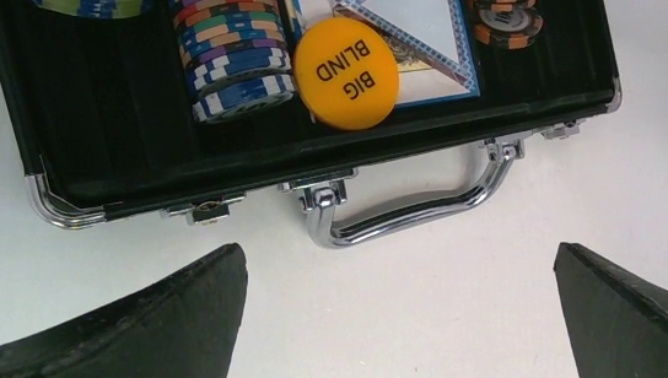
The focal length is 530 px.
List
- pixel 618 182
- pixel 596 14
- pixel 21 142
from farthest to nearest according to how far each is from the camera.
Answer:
pixel 618 182, pixel 596 14, pixel 21 142

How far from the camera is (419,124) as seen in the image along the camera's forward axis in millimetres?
234

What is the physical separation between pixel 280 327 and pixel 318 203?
0.062m

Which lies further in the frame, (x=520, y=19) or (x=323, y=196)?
(x=520, y=19)

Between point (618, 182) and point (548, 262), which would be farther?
point (618, 182)

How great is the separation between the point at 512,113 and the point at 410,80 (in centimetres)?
5.9

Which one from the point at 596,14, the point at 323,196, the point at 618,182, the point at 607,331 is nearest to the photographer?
the point at 607,331

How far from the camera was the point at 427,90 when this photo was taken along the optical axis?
0.808 ft

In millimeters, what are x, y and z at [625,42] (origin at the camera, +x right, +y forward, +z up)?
(211, 356, 107)

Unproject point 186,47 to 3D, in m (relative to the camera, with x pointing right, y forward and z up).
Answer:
(-0.053, 0.204, 0.052)

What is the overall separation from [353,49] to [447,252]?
0.121m

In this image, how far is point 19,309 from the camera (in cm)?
20.3

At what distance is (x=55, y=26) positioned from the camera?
197 mm

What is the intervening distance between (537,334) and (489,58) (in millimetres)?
164

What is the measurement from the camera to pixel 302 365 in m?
0.243

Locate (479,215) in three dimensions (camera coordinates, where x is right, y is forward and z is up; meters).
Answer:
(0.083, 0.291, -0.015)

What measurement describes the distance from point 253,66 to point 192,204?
55mm

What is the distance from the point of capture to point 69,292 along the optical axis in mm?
210

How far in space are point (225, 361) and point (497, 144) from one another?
0.582ft

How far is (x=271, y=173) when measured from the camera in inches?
8.22

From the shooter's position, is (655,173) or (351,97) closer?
(351,97)

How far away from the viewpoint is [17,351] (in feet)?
0.276

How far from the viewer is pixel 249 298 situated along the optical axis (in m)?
0.236
